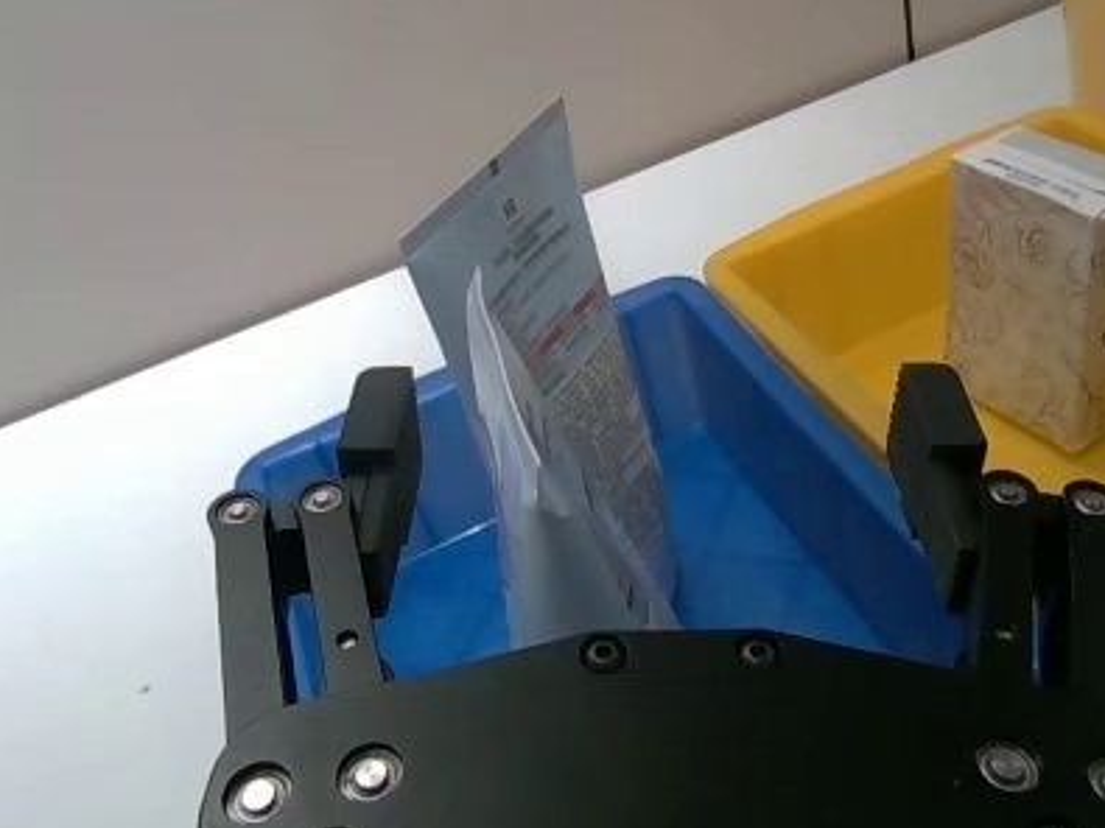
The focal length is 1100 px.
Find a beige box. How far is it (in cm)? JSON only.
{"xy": [1056, 222], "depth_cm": 34.6}
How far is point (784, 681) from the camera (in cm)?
11.9
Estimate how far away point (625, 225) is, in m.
0.57
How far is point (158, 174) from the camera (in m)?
0.51
